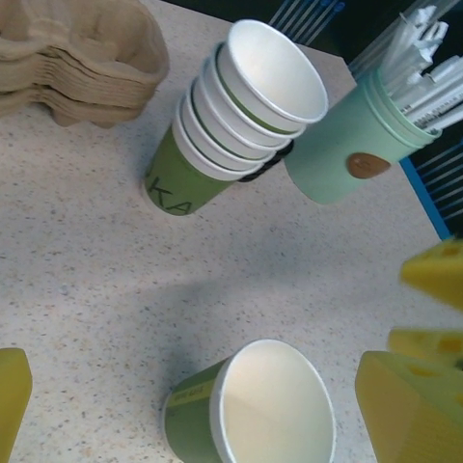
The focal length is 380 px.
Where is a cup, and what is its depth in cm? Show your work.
Location: (258, 407)
Opposite edges: (166, 401), (330, 401)
Apparent size = 330 − 166 = 164 px
Physical size ≈ 12.0 cm
Distance from the camera = focal length × physical size ÷ apparent size = 380 × 12.0 ÷ 164 = 27.8 cm
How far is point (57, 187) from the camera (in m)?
0.340
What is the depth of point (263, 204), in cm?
46.5
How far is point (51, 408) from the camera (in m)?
0.263
